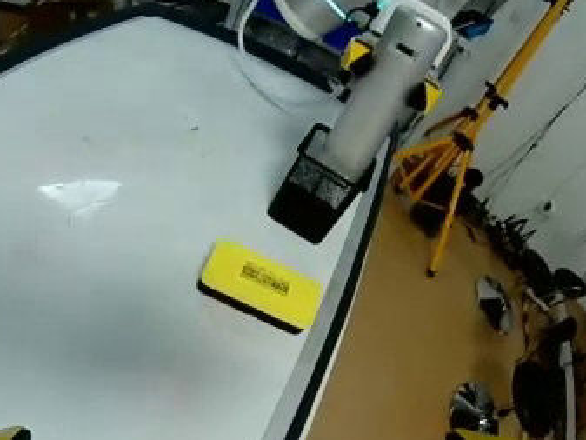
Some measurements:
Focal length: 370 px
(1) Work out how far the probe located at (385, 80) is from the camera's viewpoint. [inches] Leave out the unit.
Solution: 11.5
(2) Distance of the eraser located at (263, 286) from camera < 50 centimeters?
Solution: yes
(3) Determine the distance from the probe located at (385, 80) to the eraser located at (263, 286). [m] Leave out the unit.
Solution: 0.211
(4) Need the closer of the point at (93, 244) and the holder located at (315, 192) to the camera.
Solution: point at (93, 244)
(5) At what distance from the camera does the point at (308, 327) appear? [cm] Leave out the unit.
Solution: 34.6
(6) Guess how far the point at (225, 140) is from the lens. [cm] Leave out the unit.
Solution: 48.1
